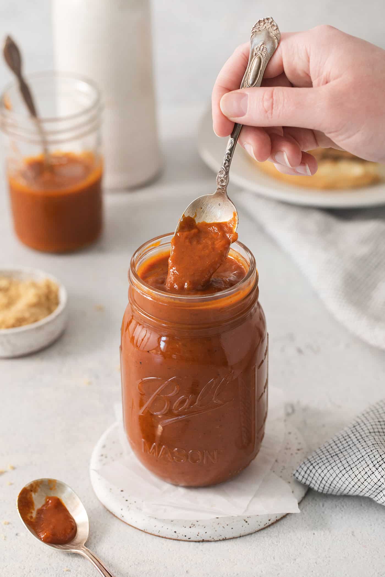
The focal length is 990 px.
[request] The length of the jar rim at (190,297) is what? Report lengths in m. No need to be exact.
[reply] It's about 0.07 metres long.
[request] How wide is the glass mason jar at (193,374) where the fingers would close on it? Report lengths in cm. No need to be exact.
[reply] I'd estimate 8 centimetres.
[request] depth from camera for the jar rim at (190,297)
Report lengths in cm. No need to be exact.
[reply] Maybe 50 centimetres.
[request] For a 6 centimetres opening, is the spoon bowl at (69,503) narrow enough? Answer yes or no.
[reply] yes
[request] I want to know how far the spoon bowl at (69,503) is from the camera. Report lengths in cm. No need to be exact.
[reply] Estimated at 56 centimetres.
